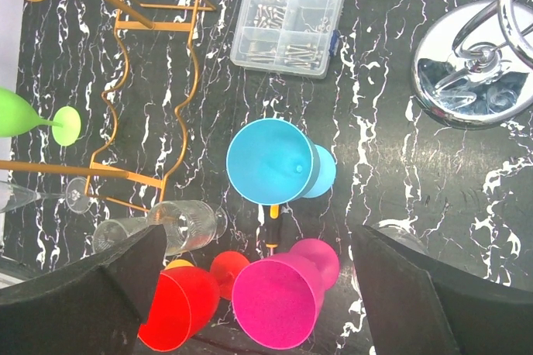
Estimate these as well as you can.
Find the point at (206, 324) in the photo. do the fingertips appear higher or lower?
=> Higher.
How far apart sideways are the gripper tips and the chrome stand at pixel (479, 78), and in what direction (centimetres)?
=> Right by 25.9 centimetres.
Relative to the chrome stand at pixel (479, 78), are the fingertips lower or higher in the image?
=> Lower.
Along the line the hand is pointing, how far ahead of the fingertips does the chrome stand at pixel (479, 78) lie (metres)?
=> 0.253 metres.
